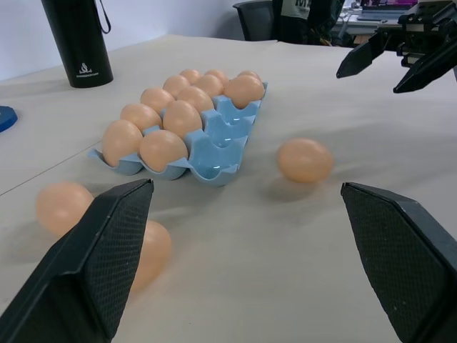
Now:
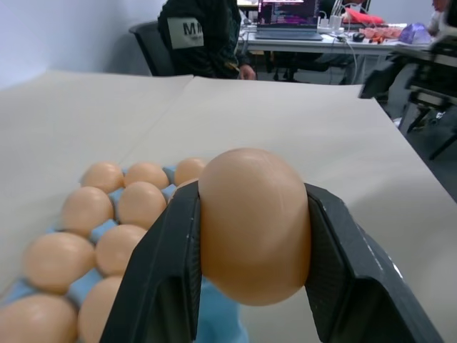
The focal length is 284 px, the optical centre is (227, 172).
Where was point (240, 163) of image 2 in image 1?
moved
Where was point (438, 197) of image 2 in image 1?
out of view
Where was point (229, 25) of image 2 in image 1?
[331, 0]
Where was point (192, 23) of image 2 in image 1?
out of view
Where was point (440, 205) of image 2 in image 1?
out of view
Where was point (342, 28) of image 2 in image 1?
out of view
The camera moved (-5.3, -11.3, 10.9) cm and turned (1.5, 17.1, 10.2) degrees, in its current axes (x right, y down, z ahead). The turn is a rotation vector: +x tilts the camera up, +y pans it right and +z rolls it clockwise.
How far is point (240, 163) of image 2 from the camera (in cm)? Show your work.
In image 1: it moved, so can't triangulate
Depth by eye ≈ 8.5 cm
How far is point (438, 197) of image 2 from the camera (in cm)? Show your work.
In image 1: out of view, so can't triangulate
Depth by eye ≈ 29.6 cm
